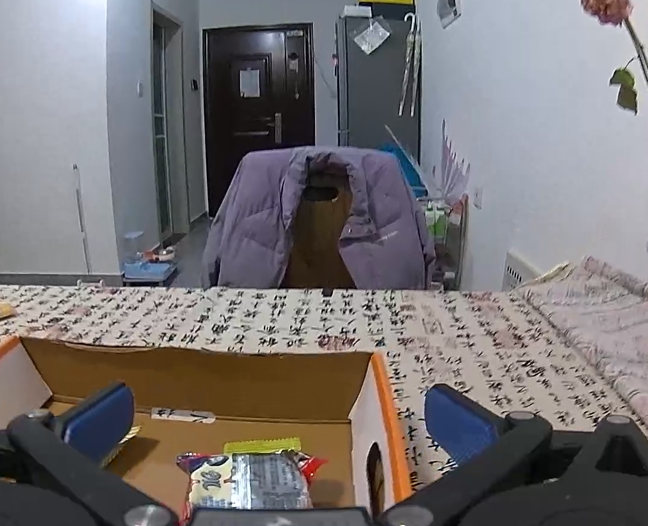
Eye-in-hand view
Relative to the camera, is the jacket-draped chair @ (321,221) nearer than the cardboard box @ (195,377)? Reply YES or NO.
NO.

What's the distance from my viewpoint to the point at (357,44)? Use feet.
~9.1 ft.

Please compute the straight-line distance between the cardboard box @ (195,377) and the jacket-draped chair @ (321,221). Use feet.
~2.9 ft.

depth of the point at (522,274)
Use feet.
~4.4 ft.

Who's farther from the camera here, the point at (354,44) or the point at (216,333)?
The point at (354,44).

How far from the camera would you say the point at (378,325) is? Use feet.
~1.8 ft.

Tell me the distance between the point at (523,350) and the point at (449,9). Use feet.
~6.8 ft.

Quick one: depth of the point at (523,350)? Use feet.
~1.6 ft.

